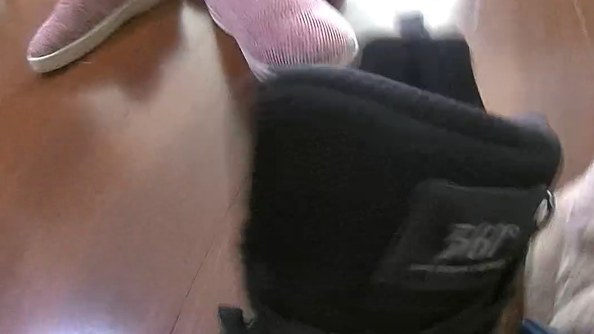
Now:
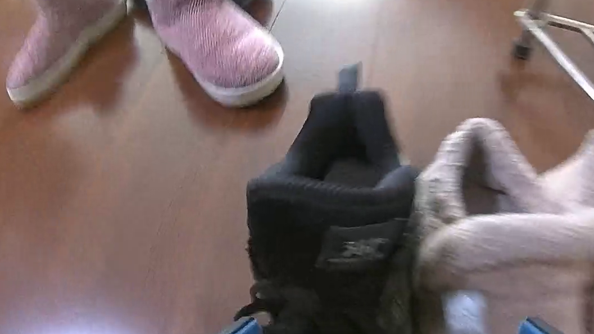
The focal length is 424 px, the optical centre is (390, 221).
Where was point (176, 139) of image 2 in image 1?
[208, 125]
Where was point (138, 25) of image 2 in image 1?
[187, 6]
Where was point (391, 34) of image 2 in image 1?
[486, 39]
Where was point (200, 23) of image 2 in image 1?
out of view
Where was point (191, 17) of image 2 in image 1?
out of view
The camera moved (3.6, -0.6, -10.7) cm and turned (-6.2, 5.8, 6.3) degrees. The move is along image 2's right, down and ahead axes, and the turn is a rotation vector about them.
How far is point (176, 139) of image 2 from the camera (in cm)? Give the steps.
Same point in image 1: (208, 125)
Lens distortion: too large to triangulate
Depth ≈ 39.2 cm
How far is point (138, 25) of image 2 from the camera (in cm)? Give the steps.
Same point in image 1: (187, 6)
Lens distortion: too large to triangulate
Depth ≈ 48.3 cm
